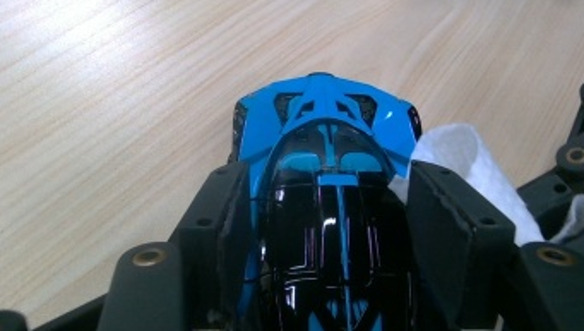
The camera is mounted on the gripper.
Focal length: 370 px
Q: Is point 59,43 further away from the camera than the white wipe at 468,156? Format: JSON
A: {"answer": true}
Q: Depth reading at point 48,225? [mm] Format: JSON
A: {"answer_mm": 130}
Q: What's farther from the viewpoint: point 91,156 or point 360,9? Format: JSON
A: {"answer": "point 360,9"}
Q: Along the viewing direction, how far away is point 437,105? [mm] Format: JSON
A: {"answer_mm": 169}
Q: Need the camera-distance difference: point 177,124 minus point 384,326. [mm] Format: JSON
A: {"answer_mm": 68}
